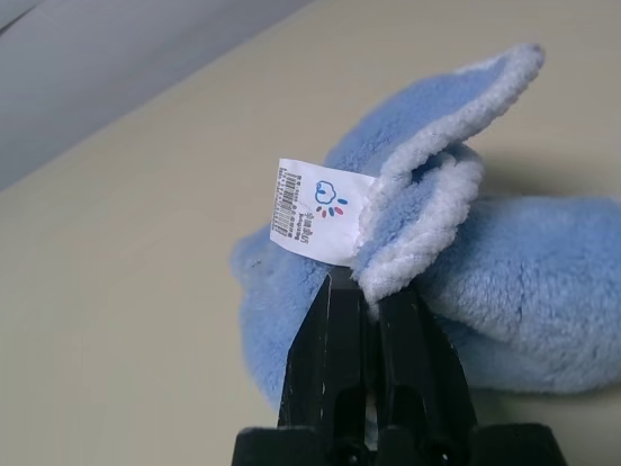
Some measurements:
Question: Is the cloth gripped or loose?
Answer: The cloth is gripped between the jaws.

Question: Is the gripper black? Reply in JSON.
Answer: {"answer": "yes"}

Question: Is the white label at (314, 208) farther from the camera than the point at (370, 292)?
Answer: Yep.

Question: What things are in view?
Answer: A fuzzy blue cloth with white edging, a white printed tag, a black gripper and a pale beige surface are in view.

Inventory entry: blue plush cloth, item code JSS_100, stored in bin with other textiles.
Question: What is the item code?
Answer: The item code is JSS_100.

